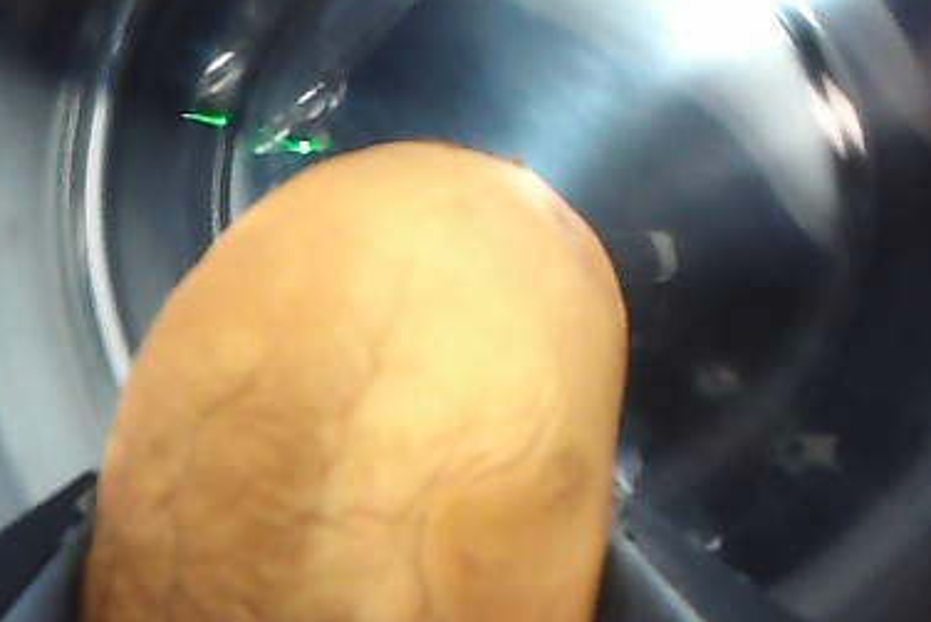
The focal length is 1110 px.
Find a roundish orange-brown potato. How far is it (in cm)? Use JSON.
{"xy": [342, 591], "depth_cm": 9.0}
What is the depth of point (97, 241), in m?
0.25
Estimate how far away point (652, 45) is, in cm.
23.1
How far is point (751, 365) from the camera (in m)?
0.23
